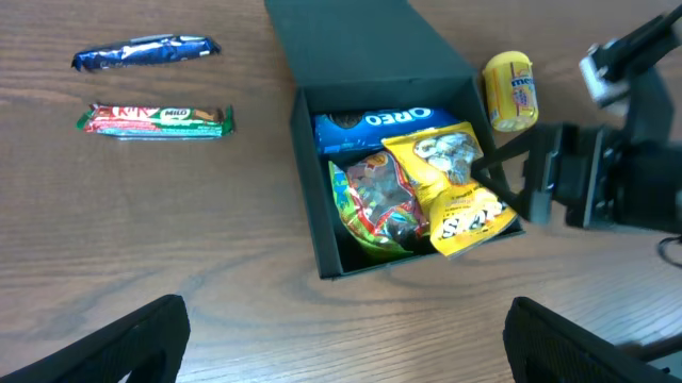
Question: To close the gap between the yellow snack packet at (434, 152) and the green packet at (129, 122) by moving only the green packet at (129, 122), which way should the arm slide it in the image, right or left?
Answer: Right.

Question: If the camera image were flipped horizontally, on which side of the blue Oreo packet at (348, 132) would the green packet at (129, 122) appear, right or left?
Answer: Right.

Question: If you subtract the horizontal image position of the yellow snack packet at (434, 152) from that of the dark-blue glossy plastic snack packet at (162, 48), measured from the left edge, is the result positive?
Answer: No.

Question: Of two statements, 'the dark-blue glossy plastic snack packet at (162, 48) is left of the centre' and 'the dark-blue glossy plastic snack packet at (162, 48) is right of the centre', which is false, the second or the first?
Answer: The second.

